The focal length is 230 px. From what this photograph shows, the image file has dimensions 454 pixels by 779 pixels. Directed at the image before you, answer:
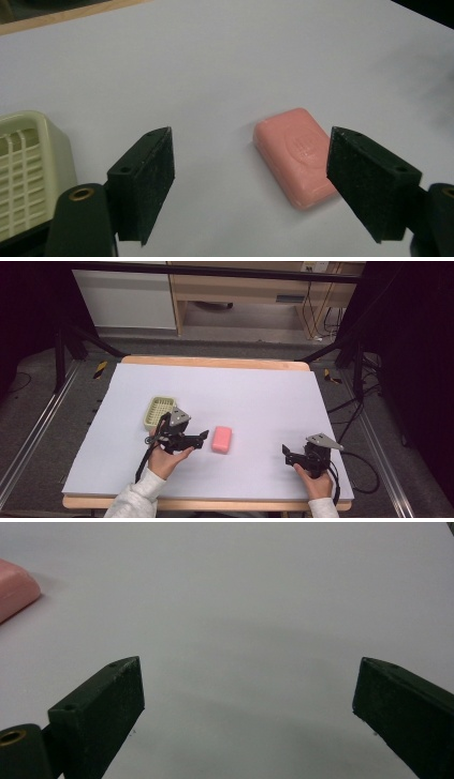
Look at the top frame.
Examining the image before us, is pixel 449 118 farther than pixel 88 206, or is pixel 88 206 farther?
pixel 449 118

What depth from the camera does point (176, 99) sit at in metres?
0.243

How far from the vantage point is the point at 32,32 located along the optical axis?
29.7 cm

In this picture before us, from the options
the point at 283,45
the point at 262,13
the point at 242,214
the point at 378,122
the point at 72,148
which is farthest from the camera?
the point at 262,13

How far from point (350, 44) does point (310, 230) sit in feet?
0.869

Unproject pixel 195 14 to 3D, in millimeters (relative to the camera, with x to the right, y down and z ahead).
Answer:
(-47, -169, 343)

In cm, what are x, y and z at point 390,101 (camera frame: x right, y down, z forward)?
(18.3, -3.1, 25.8)

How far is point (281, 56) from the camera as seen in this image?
296 millimetres

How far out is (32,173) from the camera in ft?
0.570

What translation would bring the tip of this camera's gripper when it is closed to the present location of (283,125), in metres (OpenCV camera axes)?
(0.037, -0.010, 0.081)

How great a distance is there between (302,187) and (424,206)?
10.4 centimetres

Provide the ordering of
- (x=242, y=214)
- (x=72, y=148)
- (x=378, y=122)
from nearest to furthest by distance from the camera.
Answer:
(x=242, y=214)
(x=72, y=148)
(x=378, y=122)

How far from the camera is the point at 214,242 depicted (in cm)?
16.5

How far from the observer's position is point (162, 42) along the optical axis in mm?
300

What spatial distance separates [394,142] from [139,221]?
0.245 meters

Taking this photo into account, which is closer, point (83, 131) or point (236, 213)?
point (236, 213)

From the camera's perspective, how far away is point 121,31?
310 mm

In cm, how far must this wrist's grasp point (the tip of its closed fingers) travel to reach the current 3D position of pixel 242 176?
8.9

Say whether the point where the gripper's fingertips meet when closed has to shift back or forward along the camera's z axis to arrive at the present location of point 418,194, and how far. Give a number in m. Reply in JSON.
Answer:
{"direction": "back", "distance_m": 0.047}

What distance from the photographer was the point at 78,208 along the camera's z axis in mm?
59

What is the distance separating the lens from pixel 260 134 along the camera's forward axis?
0.631ft

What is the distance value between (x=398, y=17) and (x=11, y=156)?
0.524m

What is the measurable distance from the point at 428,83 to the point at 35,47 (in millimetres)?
479

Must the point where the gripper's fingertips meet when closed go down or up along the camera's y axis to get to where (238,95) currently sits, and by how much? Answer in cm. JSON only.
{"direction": "up", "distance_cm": 4.3}

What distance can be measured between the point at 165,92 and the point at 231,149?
0.318 feet

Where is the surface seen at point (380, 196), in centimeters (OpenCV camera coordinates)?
(4.7, 2.1, 7.1)
